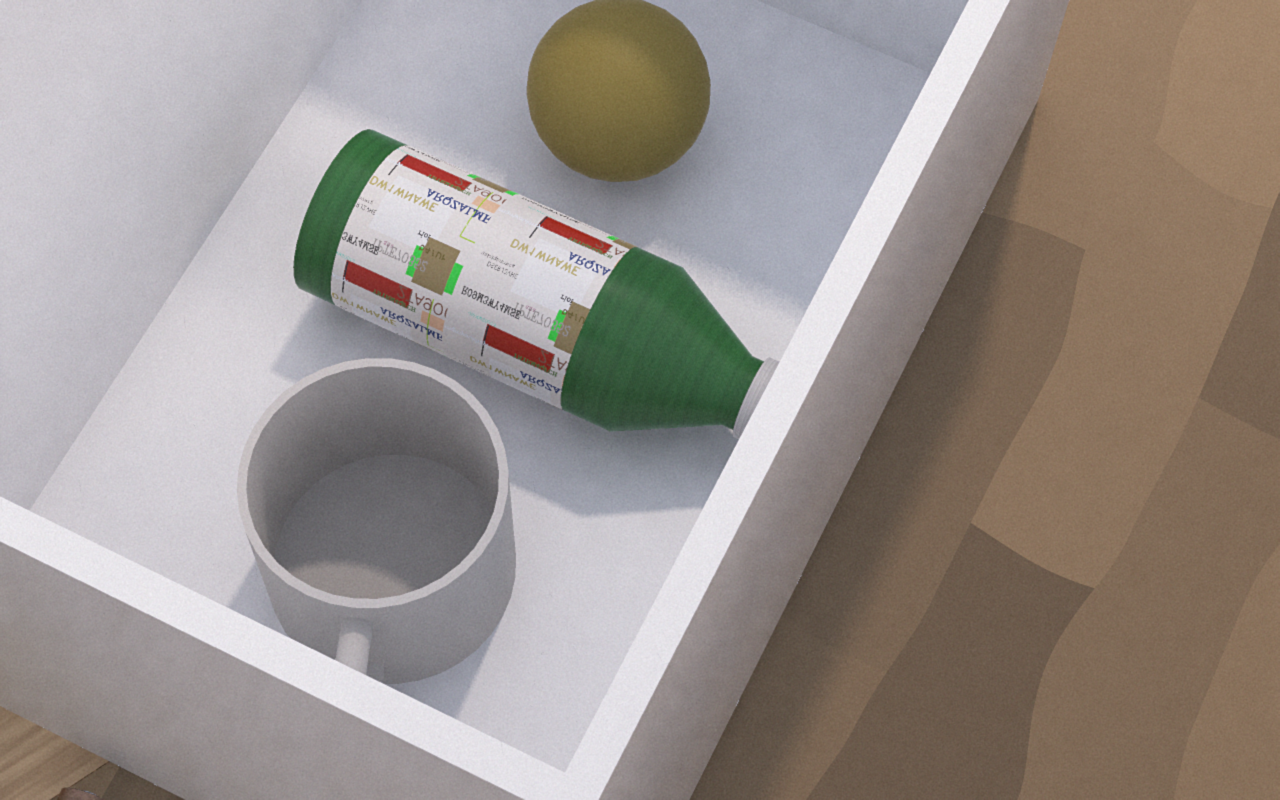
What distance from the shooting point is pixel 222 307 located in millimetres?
869

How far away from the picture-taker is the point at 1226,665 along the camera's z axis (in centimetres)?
82.3

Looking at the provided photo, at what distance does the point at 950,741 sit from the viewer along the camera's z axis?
0.810m

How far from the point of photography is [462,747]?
57.9 centimetres

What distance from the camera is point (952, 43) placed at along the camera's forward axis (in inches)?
26.16

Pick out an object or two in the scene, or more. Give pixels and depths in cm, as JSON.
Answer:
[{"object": "bottle", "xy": [522, 293], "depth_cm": 80.7}, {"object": "ball", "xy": [618, 89], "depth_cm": 83.9}]

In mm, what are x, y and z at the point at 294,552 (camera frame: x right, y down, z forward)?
(-119, 52, 826)

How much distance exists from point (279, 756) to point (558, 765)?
0.155 meters

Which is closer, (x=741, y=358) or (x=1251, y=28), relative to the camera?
(x=741, y=358)

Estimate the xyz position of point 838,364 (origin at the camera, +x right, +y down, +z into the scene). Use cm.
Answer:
(5.4, -1.0, 65.9)

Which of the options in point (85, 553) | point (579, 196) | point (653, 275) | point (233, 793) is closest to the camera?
point (85, 553)

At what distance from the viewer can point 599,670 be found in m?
0.814

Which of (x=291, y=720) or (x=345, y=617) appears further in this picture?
(x=345, y=617)

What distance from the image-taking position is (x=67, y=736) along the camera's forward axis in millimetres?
798

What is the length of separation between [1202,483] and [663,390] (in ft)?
0.652

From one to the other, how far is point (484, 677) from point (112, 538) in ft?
0.457

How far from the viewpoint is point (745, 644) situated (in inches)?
29.58
